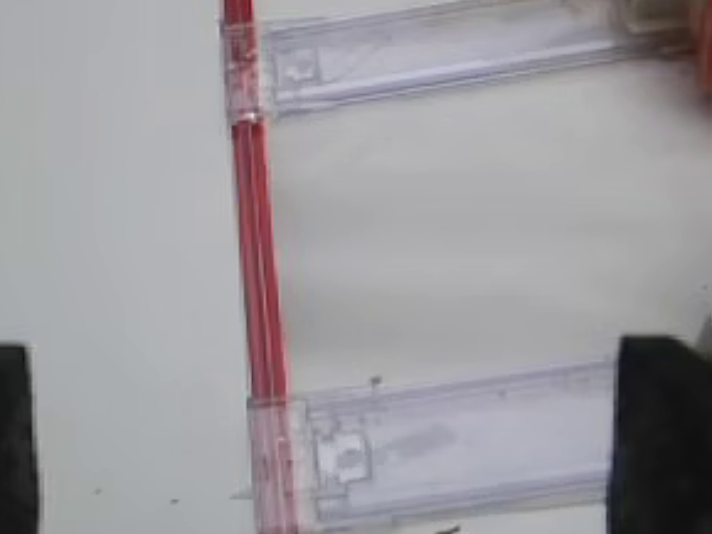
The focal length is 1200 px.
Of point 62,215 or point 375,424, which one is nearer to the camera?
point 375,424

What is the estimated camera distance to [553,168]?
376 mm

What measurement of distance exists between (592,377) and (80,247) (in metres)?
0.162

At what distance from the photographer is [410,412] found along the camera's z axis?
0.345m

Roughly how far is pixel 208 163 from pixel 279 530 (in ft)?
0.397

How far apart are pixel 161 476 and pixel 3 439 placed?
9.47 inches

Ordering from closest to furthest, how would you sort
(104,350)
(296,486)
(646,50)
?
(296,486) → (104,350) → (646,50)

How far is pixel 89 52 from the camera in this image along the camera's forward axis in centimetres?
41.6

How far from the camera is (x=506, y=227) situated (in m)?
0.368

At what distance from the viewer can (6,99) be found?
16.15 inches

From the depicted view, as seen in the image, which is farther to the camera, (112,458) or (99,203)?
(99,203)

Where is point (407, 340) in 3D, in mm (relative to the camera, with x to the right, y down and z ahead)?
(15, 21, 355)

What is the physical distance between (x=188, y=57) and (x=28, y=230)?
80 millimetres

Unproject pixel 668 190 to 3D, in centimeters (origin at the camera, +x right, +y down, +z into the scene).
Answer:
(9.5, -2.3, 36.8)

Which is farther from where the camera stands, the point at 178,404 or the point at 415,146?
the point at 415,146

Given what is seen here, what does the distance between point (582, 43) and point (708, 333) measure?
126 millimetres

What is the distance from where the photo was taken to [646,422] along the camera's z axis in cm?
11.0

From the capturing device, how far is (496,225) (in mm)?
369

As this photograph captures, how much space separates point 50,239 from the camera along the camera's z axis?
15.08 inches

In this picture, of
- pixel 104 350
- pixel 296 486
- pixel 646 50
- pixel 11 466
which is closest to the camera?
pixel 11 466

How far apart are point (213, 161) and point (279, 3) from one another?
6.7 cm

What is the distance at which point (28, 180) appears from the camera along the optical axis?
0.394 metres

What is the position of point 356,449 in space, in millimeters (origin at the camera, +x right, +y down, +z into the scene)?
(0, 50, 342)
